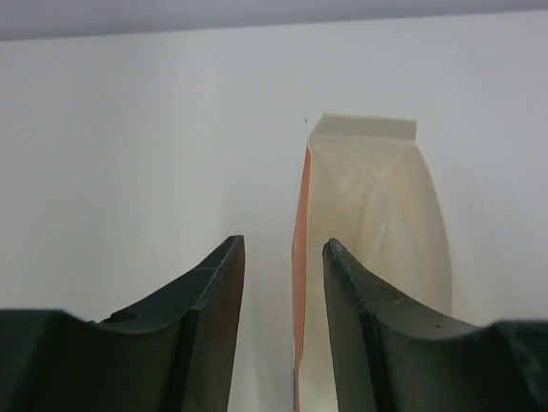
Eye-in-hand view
Operator: Is point [60, 240] nearer than 18 cm to the camera or not? True or false?
Robot: false
Operator: Please determine how far apart point [240, 379] and point [60, 240] are. No need to be exact.
Robot: around 18 cm
Operator: Which is the far one, point [506, 295] or point [185, 342]?
Robot: point [506, 295]
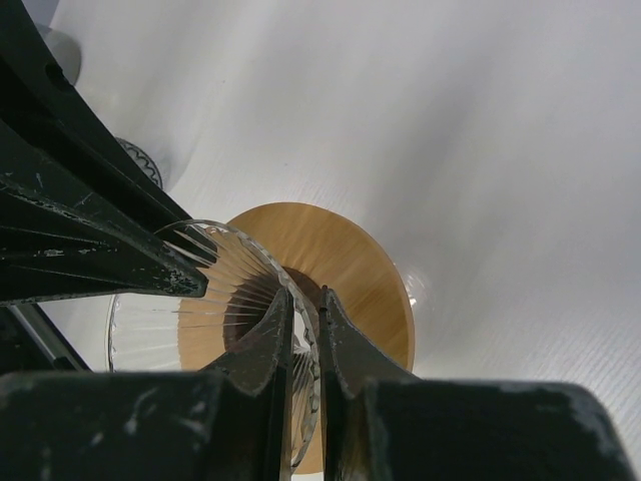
Operator: Is point [540, 269] nearer than 42 cm to the camera or not? True or false?
Robot: true
Operator: Please determine how far apart point [399, 174] and point [448, 340] are. No need to be exact.
Robot: around 13 cm
Operator: Which is the far one, point [448, 340] or point [368, 366]?
Robot: point [448, 340]
